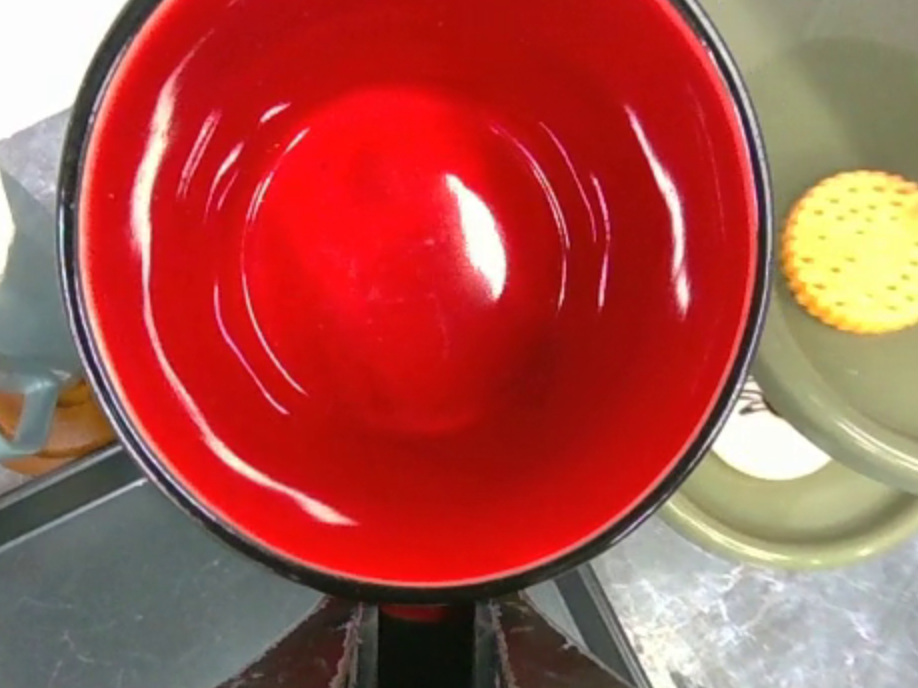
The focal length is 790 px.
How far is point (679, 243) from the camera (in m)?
0.11
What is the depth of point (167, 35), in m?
0.09
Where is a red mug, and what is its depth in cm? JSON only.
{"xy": [411, 259], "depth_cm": 12.4}
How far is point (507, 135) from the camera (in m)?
0.12
